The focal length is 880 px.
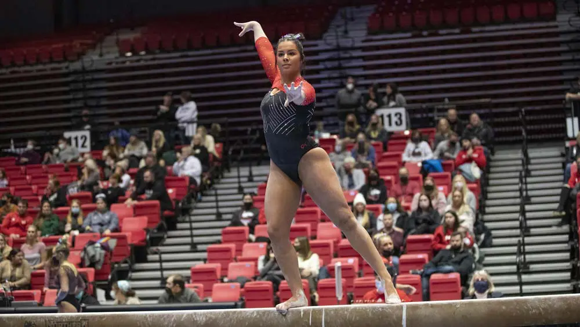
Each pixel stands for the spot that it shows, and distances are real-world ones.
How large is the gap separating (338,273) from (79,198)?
708 centimetres

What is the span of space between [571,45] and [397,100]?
16.0 ft

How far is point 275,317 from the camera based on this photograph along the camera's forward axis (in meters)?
4.99

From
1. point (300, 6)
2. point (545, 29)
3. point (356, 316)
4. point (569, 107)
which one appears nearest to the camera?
point (356, 316)

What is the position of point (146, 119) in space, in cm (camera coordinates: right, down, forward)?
(-339, -103, 2066)

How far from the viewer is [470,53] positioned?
1894cm

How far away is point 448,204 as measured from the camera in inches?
480

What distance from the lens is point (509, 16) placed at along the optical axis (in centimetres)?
1906

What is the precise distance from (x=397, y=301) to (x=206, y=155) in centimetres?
1075

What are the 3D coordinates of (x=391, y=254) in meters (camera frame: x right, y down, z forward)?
(1.29, 1.16, 11.13)

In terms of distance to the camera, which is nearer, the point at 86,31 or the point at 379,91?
the point at 379,91

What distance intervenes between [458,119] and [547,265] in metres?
3.73

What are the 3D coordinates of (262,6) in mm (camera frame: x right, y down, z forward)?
(-731, -4156, 23234)

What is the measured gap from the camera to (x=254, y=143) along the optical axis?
19344mm

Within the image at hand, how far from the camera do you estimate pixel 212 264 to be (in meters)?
12.0

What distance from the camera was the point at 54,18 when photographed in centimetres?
2462

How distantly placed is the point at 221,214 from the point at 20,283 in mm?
3688

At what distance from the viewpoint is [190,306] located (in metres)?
9.83

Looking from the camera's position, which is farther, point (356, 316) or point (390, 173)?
point (390, 173)

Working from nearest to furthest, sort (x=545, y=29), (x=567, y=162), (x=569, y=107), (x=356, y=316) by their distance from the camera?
(x=356, y=316) < (x=567, y=162) < (x=569, y=107) < (x=545, y=29)

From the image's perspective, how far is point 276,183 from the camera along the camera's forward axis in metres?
5.10

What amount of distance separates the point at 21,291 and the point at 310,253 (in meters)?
4.05
